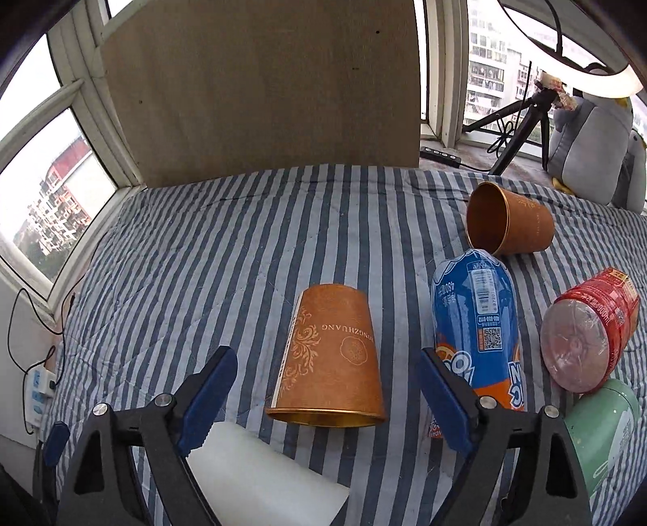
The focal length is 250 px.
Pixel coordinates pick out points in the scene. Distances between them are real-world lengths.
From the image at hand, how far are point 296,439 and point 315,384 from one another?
7.7 cm

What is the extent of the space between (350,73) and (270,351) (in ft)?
1.079

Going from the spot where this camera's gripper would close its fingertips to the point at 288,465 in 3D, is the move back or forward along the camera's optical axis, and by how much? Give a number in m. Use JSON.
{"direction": "back", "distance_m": 0.019}

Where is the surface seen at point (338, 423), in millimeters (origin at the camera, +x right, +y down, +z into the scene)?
(9, 94, 145)

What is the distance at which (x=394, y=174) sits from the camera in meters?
0.291

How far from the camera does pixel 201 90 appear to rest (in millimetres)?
262

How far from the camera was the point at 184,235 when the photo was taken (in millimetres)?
297

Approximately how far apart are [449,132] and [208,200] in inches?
15.77

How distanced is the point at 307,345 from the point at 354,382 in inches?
1.31

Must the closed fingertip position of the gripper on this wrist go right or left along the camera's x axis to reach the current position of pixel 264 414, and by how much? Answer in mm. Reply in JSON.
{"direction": "left", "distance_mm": 46}

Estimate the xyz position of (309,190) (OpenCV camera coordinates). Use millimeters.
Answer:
(-19, -112, 296)

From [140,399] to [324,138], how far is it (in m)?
0.392

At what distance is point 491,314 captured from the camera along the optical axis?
4.75 inches

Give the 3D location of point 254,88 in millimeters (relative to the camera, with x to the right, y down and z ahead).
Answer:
(-97, -267, 261)

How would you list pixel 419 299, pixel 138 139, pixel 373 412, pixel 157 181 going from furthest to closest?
pixel 157 181 → pixel 138 139 → pixel 419 299 → pixel 373 412

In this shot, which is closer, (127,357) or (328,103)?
(127,357)

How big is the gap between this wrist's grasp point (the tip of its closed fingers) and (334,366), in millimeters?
12

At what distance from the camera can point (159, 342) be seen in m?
0.214

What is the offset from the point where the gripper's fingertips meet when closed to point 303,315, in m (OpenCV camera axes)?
(-0.014, -0.015, 0.022)

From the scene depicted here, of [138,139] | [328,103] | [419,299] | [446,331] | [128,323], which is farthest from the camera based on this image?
[138,139]

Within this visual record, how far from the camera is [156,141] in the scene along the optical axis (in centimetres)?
33.6

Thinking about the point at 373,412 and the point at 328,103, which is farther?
the point at 328,103

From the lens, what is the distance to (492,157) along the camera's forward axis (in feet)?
1.043

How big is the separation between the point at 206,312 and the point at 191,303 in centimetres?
2.6

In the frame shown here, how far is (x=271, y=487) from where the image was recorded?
91 mm

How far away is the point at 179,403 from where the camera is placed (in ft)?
0.214

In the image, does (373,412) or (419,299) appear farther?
(419,299)
